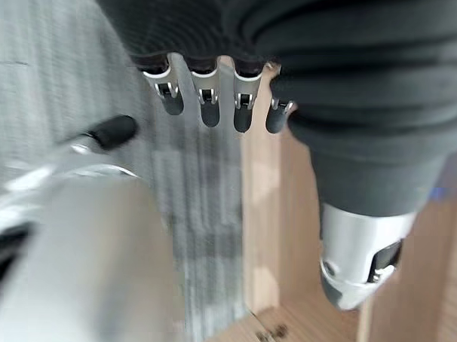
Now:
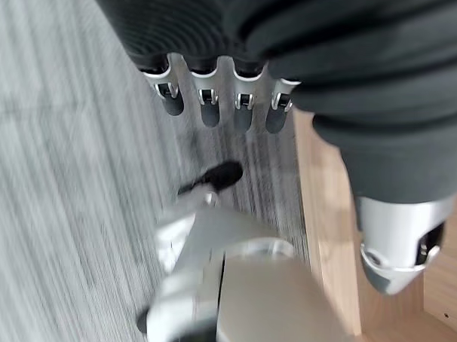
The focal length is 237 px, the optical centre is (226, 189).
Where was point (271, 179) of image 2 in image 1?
[217, 169]
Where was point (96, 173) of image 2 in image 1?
[34, 137]
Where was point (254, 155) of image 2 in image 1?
[202, 143]
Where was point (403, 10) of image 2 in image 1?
on the gripper
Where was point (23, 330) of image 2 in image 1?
out of view
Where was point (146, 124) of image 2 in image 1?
[94, 96]
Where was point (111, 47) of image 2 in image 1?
[65, 16]
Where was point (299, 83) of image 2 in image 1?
on the gripper
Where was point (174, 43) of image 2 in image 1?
on the gripper
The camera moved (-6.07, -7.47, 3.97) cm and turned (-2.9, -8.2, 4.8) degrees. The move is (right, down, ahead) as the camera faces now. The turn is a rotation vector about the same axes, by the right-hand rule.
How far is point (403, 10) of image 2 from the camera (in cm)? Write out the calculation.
In image 1: it moves with the camera, so can't triangulate
Depth by eye ≈ 3.7 cm
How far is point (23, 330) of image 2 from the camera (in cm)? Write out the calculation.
In image 1: out of view, so can't triangulate
Depth by eye ≈ 55.2 cm
